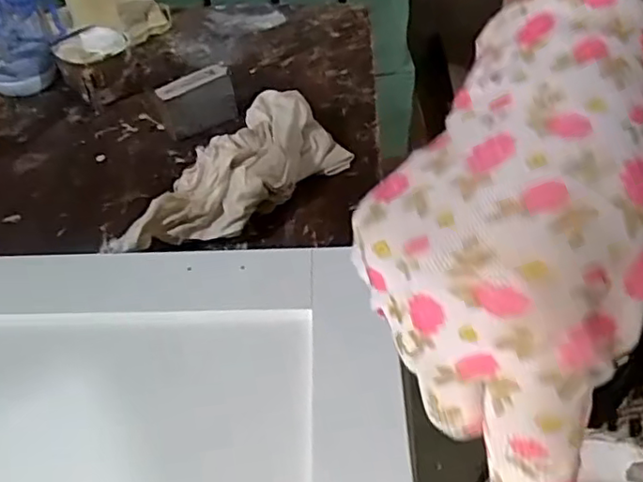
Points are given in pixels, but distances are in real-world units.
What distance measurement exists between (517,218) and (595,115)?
0.037 m

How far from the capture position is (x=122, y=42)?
1.935ft

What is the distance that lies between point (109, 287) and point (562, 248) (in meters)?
0.272

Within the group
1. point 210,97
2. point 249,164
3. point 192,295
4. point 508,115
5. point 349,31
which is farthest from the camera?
point 349,31

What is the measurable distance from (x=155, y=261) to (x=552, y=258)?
0.877 ft

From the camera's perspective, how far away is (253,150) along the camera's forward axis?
1.566ft

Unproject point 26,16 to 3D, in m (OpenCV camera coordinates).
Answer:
(-0.278, -0.212, 0.572)

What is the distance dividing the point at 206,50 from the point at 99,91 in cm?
13.8

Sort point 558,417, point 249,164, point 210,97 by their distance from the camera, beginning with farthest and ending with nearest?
1. point 210,97
2. point 249,164
3. point 558,417

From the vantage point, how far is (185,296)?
34.1cm

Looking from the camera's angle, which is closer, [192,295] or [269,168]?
[192,295]

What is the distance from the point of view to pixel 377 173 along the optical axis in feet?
1.750

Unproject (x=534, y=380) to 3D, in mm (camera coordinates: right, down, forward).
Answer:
(49, 32, 142)

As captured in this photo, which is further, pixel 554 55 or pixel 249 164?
pixel 249 164

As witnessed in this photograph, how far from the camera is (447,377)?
0.524ft

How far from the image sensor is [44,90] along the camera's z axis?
637 mm

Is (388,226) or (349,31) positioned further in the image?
(349,31)

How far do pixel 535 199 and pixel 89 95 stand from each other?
0.542 m

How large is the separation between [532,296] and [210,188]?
0.358m

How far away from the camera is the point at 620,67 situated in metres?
0.167

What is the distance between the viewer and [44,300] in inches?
13.41

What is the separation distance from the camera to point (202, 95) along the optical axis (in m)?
0.551

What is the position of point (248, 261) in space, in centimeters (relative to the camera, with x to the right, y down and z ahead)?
(-4.3, 1.2, 35.8)
